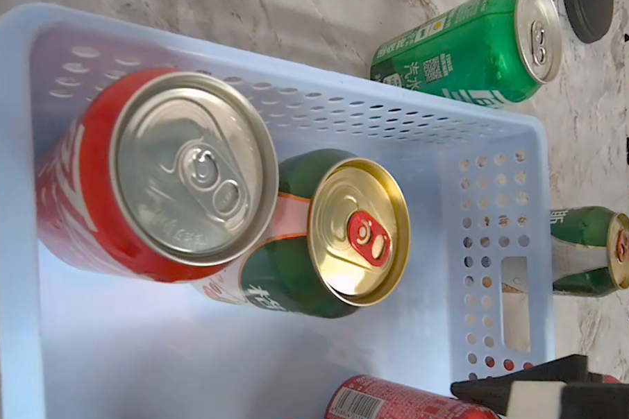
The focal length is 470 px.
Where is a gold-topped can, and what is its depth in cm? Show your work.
Position in the image: (587, 254)
Endpoints: (593, 206), (596, 296)
Span in pixels = sqrt((596 - 593)**2 + (296 - 206)**2) = 90 px
Actual span ~ 6.2 cm
Depth = focal length * actual span / span in pixels = 470 * 6.2 / 90 = 32.4 cm
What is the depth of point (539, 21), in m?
0.277
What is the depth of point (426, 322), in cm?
37.8
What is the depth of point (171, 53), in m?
0.170
